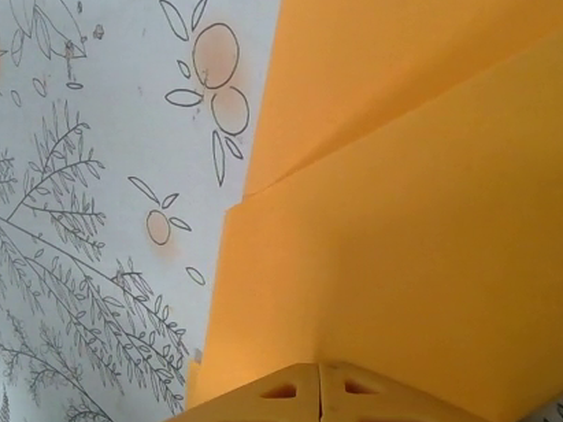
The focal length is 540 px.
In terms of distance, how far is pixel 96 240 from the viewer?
0.464ft

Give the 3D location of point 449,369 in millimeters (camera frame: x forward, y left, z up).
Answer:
(75, -24, -22)

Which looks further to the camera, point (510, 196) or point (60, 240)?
point (60, 240)

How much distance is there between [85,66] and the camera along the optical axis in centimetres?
12.7

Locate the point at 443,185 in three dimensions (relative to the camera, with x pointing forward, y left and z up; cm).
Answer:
(7.0, -2.1, 0.3)

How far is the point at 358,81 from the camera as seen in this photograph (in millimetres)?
77

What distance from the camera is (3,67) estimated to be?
158 mm

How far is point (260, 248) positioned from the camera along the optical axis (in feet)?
0.316

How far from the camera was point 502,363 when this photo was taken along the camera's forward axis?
7.0 cm

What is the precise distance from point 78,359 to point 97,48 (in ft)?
0.304

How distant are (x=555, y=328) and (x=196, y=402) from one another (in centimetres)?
8.2

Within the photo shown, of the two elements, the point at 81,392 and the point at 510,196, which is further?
the point at 81,392

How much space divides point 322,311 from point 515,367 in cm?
3.1

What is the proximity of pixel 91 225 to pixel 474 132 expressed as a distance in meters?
0.107

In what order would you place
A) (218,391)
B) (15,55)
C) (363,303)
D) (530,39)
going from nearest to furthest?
(530,39)
(363,303)
(218,391)
(15,55)

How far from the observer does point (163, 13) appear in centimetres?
10.4

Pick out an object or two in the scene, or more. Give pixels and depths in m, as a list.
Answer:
- cloth (45, 139): 0.150 m

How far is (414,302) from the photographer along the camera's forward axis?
7.6 cm
